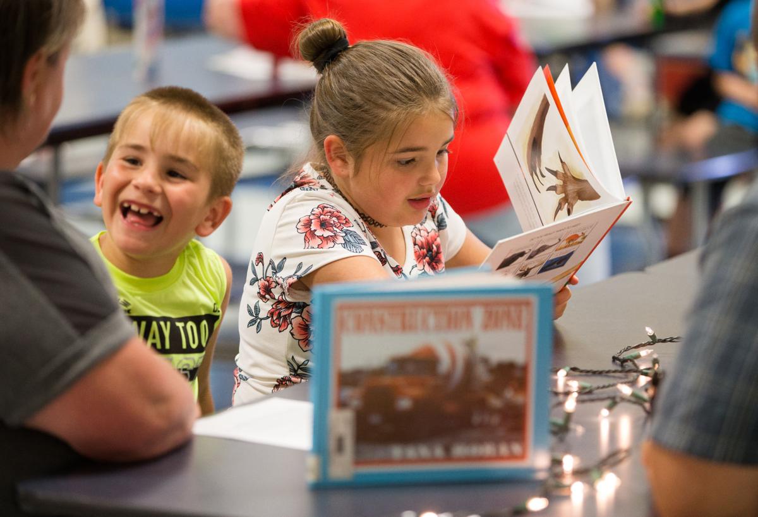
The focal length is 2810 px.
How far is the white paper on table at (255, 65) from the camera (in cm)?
718.0
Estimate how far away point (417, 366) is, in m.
2.984
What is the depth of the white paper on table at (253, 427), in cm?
315.2
